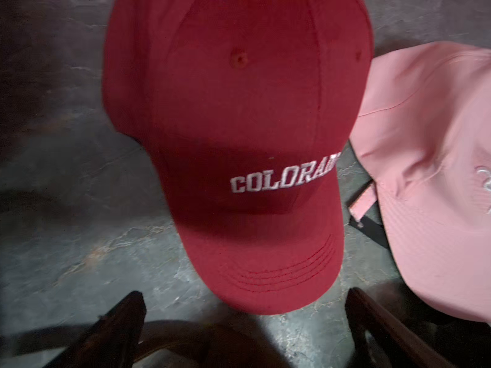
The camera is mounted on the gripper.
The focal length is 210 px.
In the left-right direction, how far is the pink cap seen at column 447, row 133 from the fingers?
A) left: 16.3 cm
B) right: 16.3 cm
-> B
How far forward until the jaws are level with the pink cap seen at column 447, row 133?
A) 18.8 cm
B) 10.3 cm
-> B
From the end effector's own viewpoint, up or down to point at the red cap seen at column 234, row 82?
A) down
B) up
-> B
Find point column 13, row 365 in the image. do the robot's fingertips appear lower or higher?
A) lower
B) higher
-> B
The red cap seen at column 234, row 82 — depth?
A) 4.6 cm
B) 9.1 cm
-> B
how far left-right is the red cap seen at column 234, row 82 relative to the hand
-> Left: 0.5 cm.
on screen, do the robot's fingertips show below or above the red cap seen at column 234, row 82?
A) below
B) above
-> A
